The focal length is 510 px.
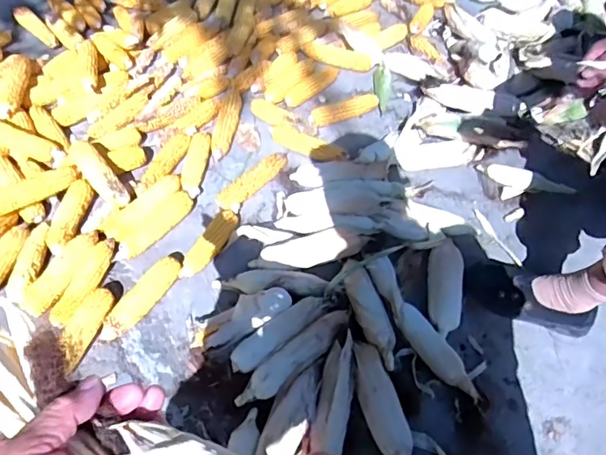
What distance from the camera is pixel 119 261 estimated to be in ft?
3.40

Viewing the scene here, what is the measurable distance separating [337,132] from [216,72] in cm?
39.1

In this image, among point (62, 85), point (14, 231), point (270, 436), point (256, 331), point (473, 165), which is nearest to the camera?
point (270, 436)

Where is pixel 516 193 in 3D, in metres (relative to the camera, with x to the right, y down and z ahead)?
(0.504, -0.079, 1.195)

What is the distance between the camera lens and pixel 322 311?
37.50 inches

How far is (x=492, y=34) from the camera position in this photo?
1.50m

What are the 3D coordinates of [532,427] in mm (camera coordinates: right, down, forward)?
(405, 353, 891)

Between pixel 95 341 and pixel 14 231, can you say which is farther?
pixel 14 231

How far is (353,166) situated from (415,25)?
0.74 metres

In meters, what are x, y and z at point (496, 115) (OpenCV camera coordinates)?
(0.494, -0.286, 1.293)

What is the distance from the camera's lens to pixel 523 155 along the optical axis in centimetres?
130.8

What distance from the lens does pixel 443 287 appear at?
100.0cm

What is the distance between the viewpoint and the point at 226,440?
83.2 centimetres

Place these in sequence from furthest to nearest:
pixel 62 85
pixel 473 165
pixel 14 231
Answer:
pixel 62 85 → pixel 473 165 → pixel 14 231

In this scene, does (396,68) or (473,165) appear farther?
(396,68)

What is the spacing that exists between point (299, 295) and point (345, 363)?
0.563ft

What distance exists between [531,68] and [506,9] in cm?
35.1

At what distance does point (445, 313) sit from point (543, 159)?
62.3 centimetres

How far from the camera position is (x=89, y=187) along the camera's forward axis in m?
1.11

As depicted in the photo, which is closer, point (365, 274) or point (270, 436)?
point (270, 436)

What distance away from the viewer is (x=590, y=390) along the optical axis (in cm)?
94.1

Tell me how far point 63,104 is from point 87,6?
47.6 cm

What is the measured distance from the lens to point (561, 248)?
1.12 metres
